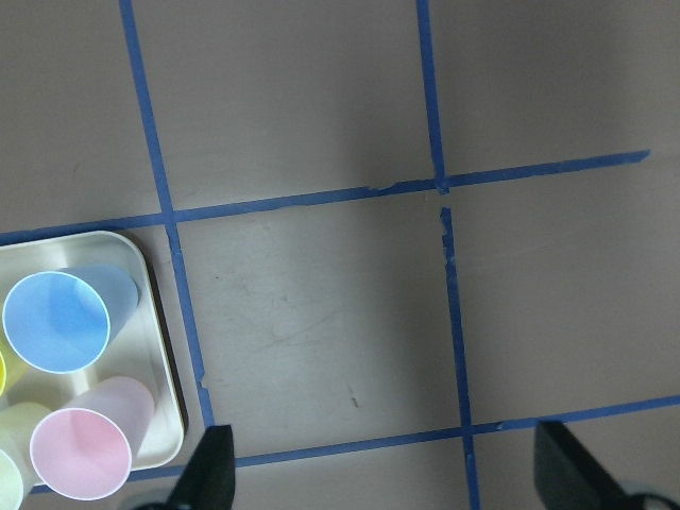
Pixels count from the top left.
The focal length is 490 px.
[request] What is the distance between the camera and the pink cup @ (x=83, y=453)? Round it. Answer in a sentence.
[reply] The range from the camera to the pink cup @ (x=83, y=453) is 0.38 metres.
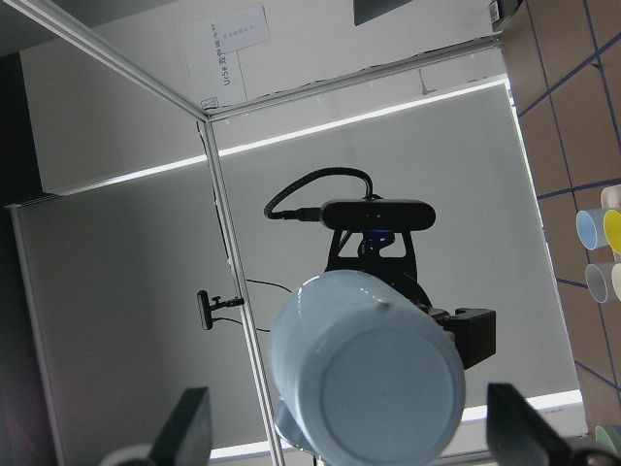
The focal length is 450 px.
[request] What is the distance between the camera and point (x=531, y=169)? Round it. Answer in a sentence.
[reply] The range from the camera to point (x=531, y=169) is 1.28 metres.
